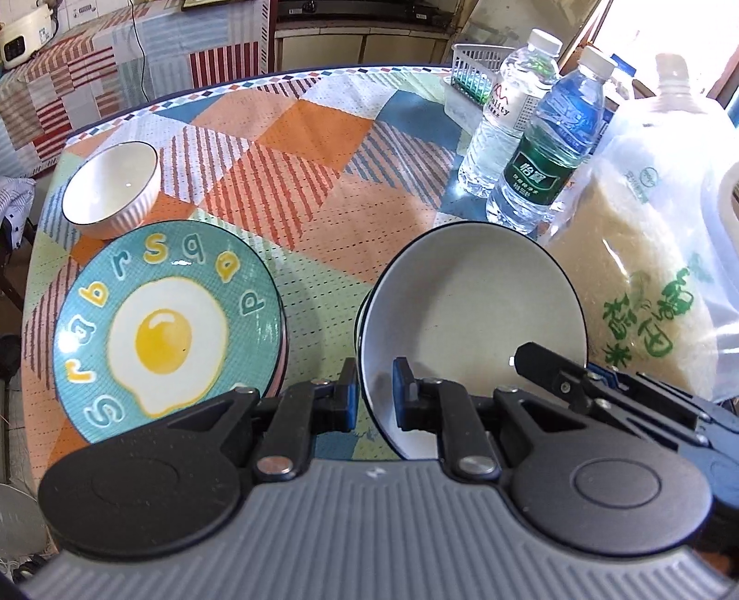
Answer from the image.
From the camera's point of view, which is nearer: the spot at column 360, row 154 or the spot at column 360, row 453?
The spot at column 360, row 453

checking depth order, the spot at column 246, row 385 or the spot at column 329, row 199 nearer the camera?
The spot at column 246, row 385

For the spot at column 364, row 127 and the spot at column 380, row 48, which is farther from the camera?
The spot at column 380, row 48

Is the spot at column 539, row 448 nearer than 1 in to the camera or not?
No

